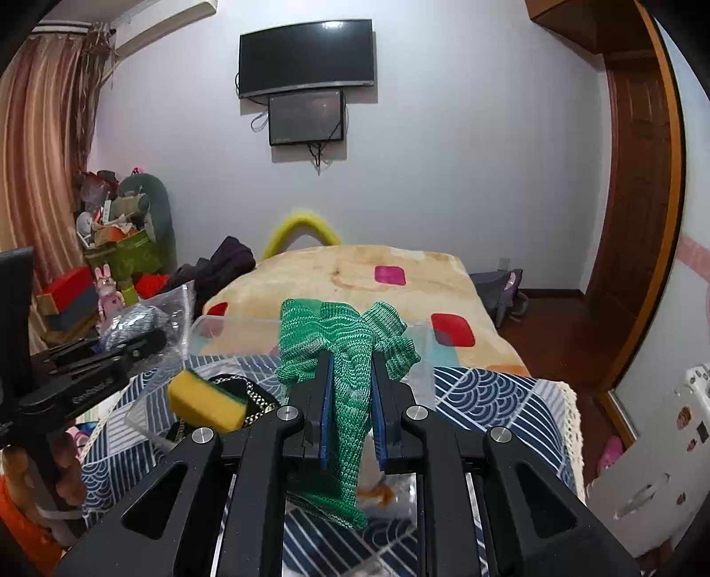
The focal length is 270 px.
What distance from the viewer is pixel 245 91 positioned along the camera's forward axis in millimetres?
1094

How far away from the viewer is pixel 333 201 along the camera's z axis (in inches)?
57.58

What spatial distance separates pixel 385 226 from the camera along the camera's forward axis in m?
1.522

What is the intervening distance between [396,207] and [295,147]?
0.654m

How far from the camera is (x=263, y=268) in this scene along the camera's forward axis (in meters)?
0.771

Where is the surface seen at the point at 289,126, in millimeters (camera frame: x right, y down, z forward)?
(-294, -862, 1197)

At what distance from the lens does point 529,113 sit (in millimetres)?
1095

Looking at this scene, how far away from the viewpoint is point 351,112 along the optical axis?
47.84 inches

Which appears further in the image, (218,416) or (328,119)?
(328,119)

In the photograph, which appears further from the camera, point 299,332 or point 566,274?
point 566,274

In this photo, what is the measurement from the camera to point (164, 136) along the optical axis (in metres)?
1.235

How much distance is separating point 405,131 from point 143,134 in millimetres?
1684

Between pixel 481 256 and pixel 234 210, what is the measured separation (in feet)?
5.081

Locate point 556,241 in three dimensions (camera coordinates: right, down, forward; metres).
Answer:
(1.453, -0.372, 1.480)

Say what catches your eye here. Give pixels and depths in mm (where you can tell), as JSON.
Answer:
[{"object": "yellow sponge", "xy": [205, 400], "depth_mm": 182}, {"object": "patterned blanket", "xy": [355, 275], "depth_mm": 739}, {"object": "green knit cloth", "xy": [350, 355], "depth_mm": 115}, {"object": "clear plastic box", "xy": [230, 329]}]

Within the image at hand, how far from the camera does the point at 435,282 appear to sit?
0.721m

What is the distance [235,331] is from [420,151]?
1.395 m

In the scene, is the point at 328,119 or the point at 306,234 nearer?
the point at 328,119
